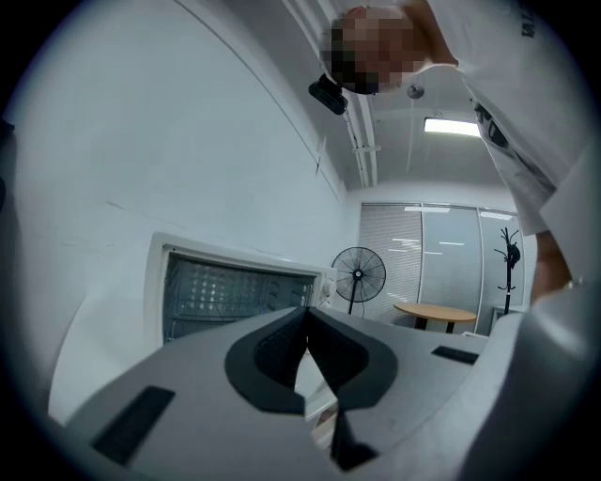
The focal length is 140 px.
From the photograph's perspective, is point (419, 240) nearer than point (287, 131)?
No

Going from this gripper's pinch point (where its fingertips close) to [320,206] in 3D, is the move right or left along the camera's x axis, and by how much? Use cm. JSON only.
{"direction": "right", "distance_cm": 20.6}

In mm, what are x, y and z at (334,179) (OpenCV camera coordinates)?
(492, -888, 2011)

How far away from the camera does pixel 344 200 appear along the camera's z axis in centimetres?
243.4

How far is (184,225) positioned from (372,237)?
240.8 centimetres

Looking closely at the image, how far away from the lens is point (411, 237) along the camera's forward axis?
1.935m

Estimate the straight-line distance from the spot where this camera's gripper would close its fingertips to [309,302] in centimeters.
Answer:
26.2

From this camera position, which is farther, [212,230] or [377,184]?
[377,184]

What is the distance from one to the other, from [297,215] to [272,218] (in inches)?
12.00

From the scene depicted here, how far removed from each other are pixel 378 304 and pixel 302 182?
6.671 ft

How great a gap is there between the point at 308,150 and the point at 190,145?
44.26 inches

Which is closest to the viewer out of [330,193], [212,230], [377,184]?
[212,230]

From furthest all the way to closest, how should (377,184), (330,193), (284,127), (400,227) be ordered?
(377,184), (400,227), (330,193), (284,127)

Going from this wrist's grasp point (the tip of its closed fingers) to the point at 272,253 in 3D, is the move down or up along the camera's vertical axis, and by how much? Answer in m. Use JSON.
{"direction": "down", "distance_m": 0.045}

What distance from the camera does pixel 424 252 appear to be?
1778mm

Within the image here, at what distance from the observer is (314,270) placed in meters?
0.342

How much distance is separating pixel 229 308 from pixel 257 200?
0.620 meters

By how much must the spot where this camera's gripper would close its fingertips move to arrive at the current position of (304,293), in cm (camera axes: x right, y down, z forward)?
(-0.1, 9.4, 25.8)

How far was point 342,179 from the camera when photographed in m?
2.366

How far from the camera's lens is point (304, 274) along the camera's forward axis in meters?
0.339

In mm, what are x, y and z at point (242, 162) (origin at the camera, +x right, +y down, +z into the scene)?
(-328, -422, 699)

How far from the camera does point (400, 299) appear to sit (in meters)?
1.783

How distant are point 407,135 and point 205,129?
10.351 feet

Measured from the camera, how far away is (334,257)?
2.100 m

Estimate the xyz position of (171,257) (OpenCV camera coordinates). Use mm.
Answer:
(-197, 29, 169)

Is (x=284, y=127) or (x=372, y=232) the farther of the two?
(x=372, y=232)

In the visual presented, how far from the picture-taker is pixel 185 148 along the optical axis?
43.6 cm
